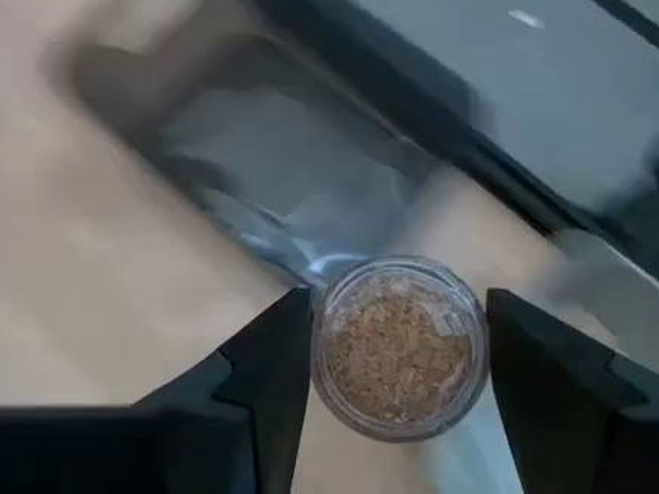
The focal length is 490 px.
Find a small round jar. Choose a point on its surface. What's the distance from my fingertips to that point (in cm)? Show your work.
Where the fingertips would meet: pixel (399, 304), depth ≈ 10.9 cm
Small round jar: pixel (400, 344), depth ≈ 9.6 cm
Ahead = object depth − fingertip depth = 9.6 − 10.9 = -1.3 cm
Right of the fingertips ≈ -0.1 cm
Down from the fingertips ≈ 0.6 cm
Distance = √(ahead² + right² + down²) = √((-1.3)² + (-0.1)² + 0.6²) = 1.4 cm
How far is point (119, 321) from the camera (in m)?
0.29
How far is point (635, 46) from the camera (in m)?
1.40
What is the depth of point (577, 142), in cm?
129.7
